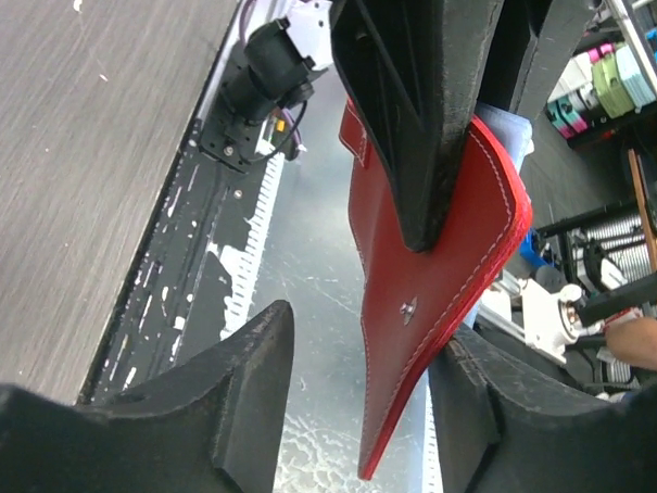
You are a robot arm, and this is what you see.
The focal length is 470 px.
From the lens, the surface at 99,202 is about 47.6 centimeters away.
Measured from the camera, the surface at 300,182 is 67.4 centimeters away.
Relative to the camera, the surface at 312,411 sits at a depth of 56.4 centimeters.
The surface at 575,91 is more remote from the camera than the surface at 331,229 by 368.3 centimeters.
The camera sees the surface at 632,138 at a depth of 479.5 centimeters.
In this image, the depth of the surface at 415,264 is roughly 14.7 centimeters.
